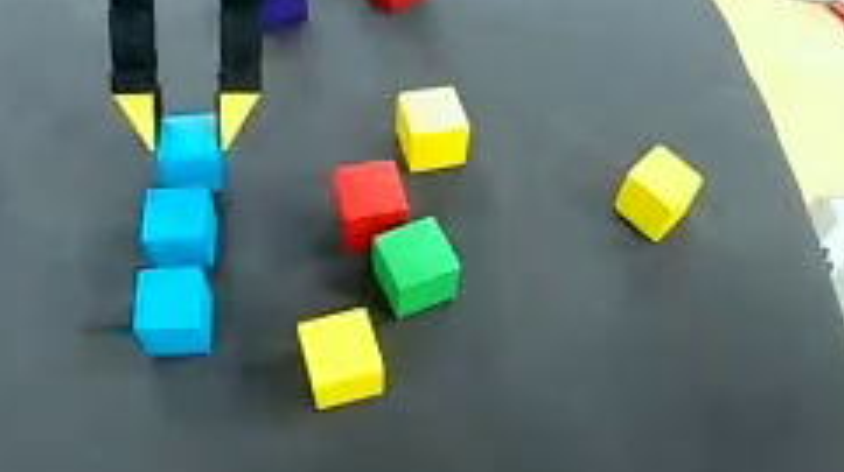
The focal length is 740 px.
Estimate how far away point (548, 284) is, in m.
0.351
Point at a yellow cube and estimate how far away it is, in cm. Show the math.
Location: (341, 351)
Edge pixels: (333, 317), (353, 399)
Apparent span = sqrt((353 - 333)^2 + (399 - 317)^2) = 84 px
True span: about 3.6 cm
Depth = focal length * true span / apparent span = 740 * 3.6 / 84 = 31.7 cm
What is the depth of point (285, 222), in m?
0.377
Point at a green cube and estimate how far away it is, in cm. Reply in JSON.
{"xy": [418, 270], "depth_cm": 32.6}
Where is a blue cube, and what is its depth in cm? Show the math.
Location: (169, 291)
Edge pixels: (173, 267), (173, 354)
Apparent span = 354 - 267 = 87 px
True span: about 4.0 cm
Depth = focal length * true span / apparent span = 740 * 4.0 / 87 = 34.0 cm
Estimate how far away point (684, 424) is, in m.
0.313
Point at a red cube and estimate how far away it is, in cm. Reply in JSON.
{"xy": [372, 194], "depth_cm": 34.6}
